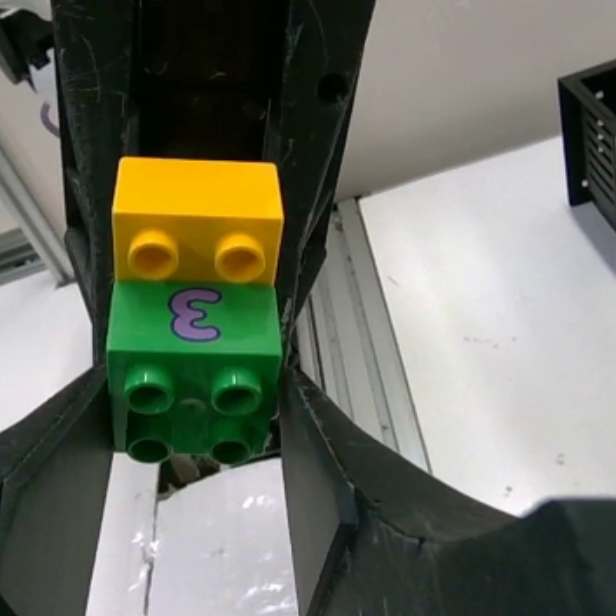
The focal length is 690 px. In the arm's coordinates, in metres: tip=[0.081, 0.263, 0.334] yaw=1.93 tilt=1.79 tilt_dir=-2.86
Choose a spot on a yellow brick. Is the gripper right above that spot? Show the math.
Yellow brick: pixel (194, 220)
Going straight down, the gripper lands at: (195, 383)
Offset right in the image ≈ 0.016 m
Offset up in the image ≈ -0.001 m
Image right, in the arm's axes = (cos(yaw), sin(yaw)) = (cos(1.93), sin(1.93)) = (-0.352, 0.936)
Image up, in the arm's axes = (-sin(yaw), cos(yaw)) = (-0.936, -0.352)
Move = offset right × image right + offset up × image up = 0.016 × (-0.352, 0.936) + (-0.001) × (-0.936, -0.352) = (-0.005, 0.015) m
Goal = tip + move = (0.081, 0.263) + (-0.005, 0.015) = (0.076, 0.278) m
Length of the move = √((-0.005)² + 0.015²) = 0.016 m
Lined up (within 0.02 m)? 0.016 < 0.02, so yes
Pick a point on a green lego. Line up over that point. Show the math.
Green lego: pixel (194, 348)
Going straight down, the gripper lands at: (195, 383)
Offset right in the image ≈ 0.009 m
Offset up in the image ≈ -0.014 m (measured parallel to the ground, though from here the point appears above the landing spot)
Image right, in the arm's axes = (cos(yaw), sin(yaw)) = (cos(1.93), sin(1.93)) = (-0.352, 0.936)
Image up, in the arm's axes = (-sin(yaw), cos(yaw)) = (-0.936, -0.352)
Move = offset right × image right + offset up × image up = 0.009 × (-0.352, 0.936) + (-0.014) × (-0.936, -0.352) = (0.010, 0.013) m
Goal = tip + move = (0.081, 0.263) + (0.010, 0.013) = (0.091, 0.276) m
Length of the move = √(0.010² + 0.013²) = 0.016 m
Lined up before the move (within 0.02 m)? 0.016 < 0.02, so yes
